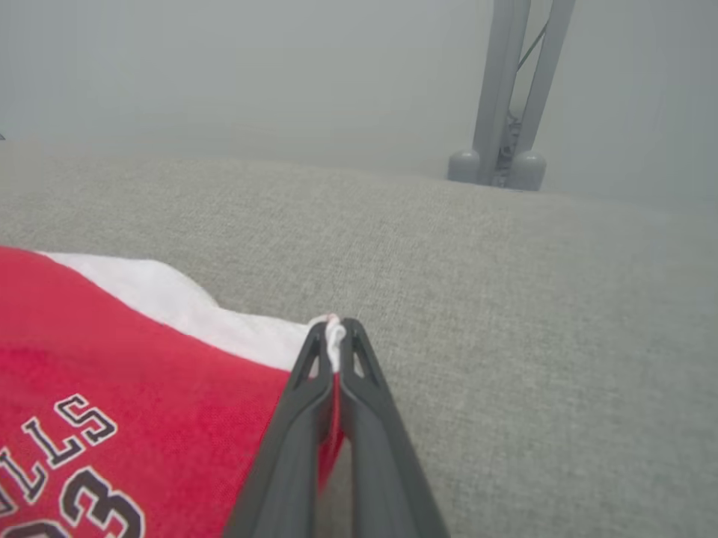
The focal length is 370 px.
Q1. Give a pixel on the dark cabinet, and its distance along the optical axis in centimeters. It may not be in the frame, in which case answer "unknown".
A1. unknown

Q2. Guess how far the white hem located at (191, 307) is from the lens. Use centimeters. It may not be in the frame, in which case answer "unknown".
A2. 14.7 centimetres

